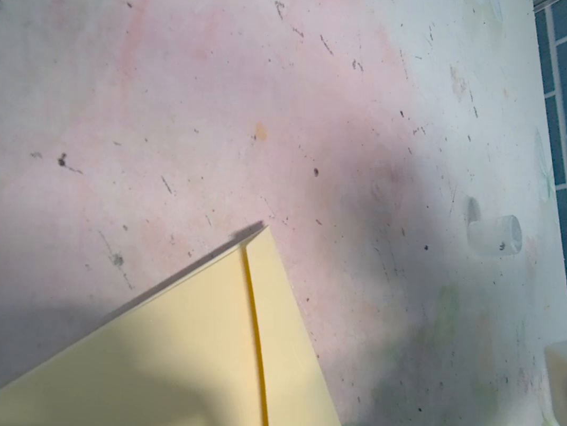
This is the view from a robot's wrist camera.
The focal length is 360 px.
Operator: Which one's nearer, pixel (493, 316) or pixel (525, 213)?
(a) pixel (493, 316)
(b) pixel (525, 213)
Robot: (a) pixel (493, 316)
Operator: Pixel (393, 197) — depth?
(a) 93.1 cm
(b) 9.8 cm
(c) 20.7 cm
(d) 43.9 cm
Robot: (c) 20.7 cm
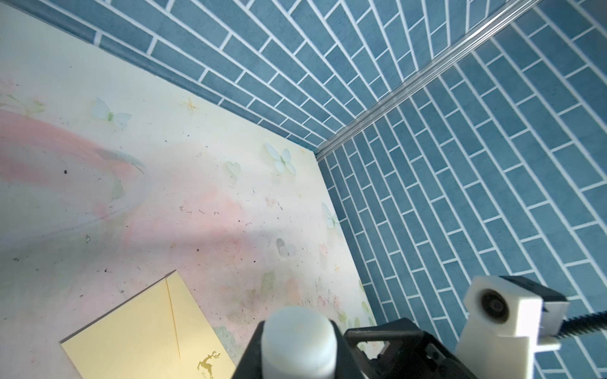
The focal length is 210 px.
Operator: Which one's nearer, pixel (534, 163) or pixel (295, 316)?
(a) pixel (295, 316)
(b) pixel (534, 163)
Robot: (a) pixel (295, 316)
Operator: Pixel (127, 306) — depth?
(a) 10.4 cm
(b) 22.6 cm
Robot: (b) 22.6 cm
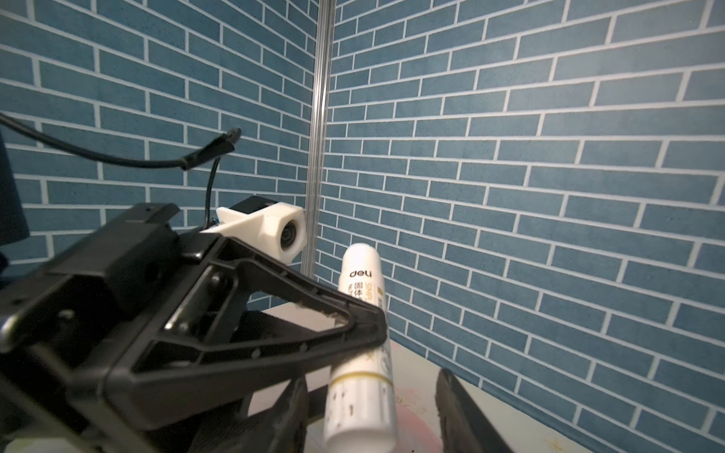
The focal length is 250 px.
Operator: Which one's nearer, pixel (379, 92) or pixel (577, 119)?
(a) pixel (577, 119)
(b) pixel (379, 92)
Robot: (a) pixel (577, 119)
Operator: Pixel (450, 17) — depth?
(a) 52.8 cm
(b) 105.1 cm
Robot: (a) 52.8 cm
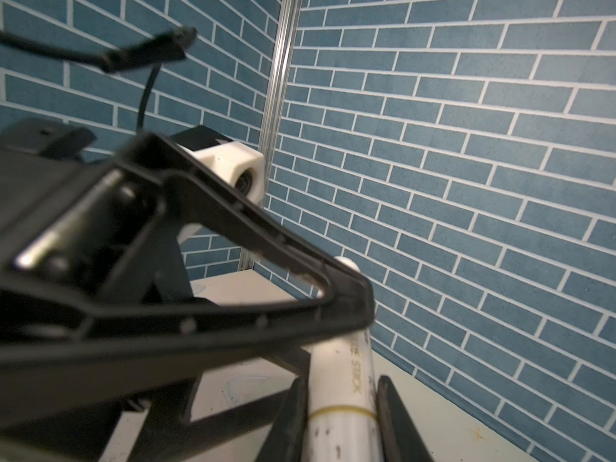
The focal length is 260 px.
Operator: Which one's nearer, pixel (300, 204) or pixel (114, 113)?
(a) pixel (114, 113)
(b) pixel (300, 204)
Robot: (a) pixel (114, 113)
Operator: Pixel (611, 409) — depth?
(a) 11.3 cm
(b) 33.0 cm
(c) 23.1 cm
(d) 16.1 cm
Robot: (b) 33.0 cm
